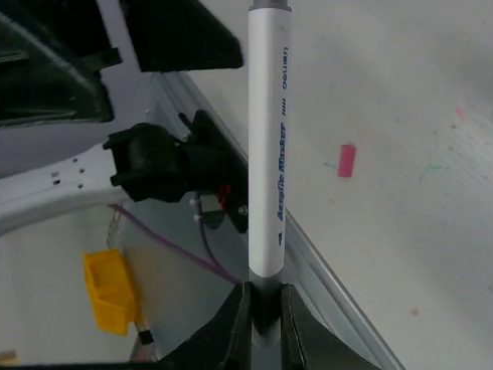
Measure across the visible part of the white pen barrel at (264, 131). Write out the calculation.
Physical size ≈ 1.2 cm
Endpoints: (249, 131), (287, 131)
Size in pixels = 287 − 249 = 38 px
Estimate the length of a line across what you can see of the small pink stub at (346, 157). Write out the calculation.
Physical size ≈ 3.3 cm
Endpoints: (344, 177), (348, 143)
Size in pixels = √((348 − 344)² + (177 − 143)²) = 34 px
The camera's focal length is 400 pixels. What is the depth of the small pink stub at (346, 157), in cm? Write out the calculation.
Distance = focal length × physical size / size in pixels = 400 × 3.3 / 34 = 38.8 cm
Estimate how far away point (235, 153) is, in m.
0.525
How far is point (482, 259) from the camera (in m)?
0.291
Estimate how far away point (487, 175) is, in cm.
28.3
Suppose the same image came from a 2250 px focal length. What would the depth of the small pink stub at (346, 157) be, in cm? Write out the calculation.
Distance = focal length × physical size / size in pixels = 2250 × 3.3 / 34 = 218.4 cm
